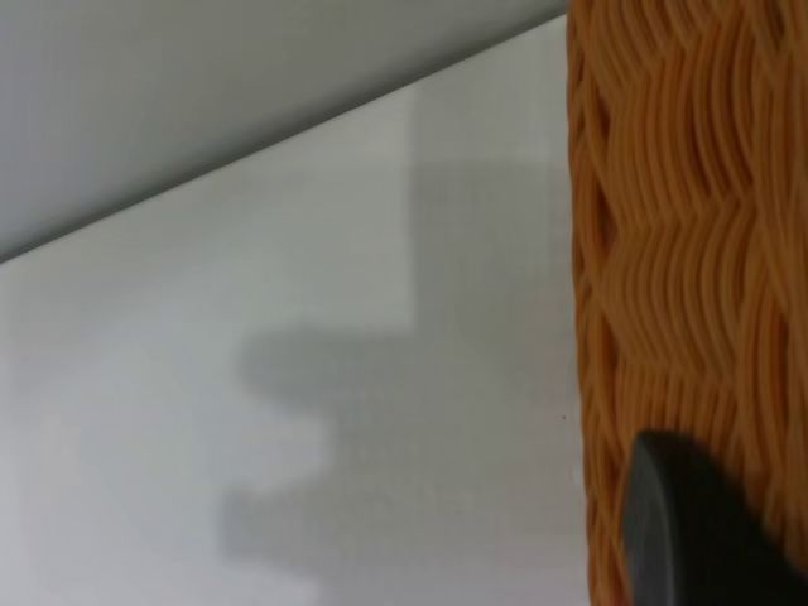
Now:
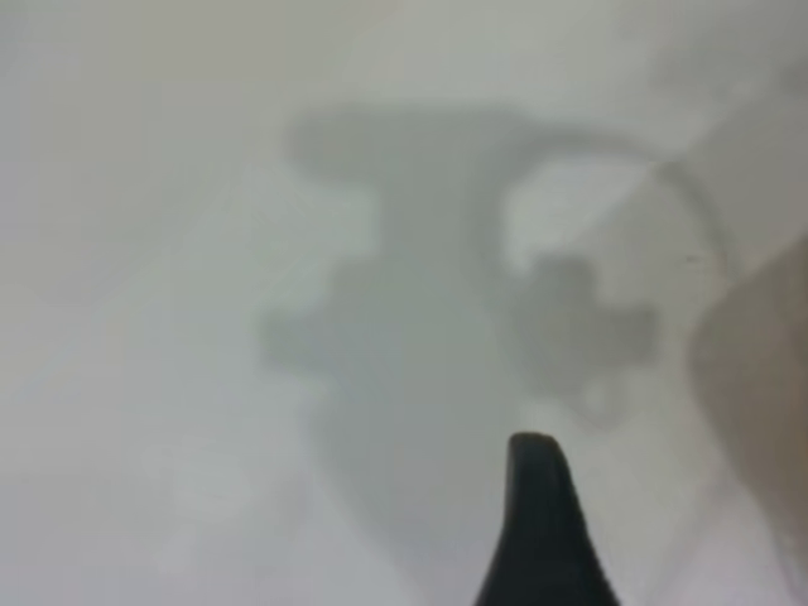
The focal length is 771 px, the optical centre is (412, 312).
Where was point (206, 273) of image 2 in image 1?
[324, 475]
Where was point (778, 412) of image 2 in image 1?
out of view
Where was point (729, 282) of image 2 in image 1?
out of view
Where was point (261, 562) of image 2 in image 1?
out of view
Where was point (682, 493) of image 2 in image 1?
out of view
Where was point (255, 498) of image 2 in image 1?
out of view
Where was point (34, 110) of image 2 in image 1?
[217, 279]
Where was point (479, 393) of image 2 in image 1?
out of view
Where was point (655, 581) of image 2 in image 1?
out of view
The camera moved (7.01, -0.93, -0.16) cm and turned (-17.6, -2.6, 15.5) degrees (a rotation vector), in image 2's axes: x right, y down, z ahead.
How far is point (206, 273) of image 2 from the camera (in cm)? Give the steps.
Match in image 1: (324, 475)
Lens distortion: small
Without the rotation = (324, 475) rotated by (17.6, 2.6, -15.5) degrees = (375, 251)
Disparity in x = 375 - 206 = 169 px
Pixels from centre = 375 - 412 = -37 px
Depth = (focal length × move right - pixels from centre × move ahead) / disparity = (771 × 7.01 - (-37) × (-0.16)) / 169 = (5404.71 - 5.92) / 169 = 5398.79 / 169 = 31.9 cm
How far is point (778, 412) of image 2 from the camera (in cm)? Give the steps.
Match in image 1: out of view, so can't triangulate
Estimated depth ≈ 32.5 cm
